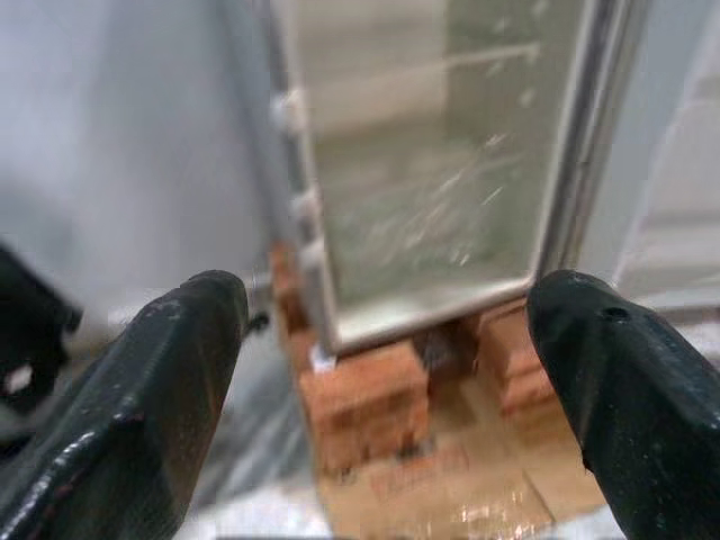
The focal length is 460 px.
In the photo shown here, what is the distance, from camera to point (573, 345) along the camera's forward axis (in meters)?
0.083

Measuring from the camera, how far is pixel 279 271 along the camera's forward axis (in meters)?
1.006

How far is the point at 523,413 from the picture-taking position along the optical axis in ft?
2.993

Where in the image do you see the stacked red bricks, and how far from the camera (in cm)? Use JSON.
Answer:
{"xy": [367, 405], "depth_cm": 75.4}

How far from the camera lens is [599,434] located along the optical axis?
0.076m

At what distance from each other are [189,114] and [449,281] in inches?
23.51

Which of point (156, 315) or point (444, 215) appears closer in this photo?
point (156, 315)

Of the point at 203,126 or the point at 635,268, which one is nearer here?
the point at 635,268

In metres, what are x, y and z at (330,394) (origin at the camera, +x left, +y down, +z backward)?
(0.053, 0.203, -0.768)

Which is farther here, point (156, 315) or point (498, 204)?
point (498, 204)

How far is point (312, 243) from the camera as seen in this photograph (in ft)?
2.047

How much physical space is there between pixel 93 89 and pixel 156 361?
37.48 inches

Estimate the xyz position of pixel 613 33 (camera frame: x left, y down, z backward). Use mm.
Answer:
(-312, -297, -561)

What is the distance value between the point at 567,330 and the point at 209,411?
66 millimetres

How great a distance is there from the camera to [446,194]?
772mm

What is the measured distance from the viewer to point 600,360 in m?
0.075

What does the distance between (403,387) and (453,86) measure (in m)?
0.587

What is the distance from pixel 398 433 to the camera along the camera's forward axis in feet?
2.737
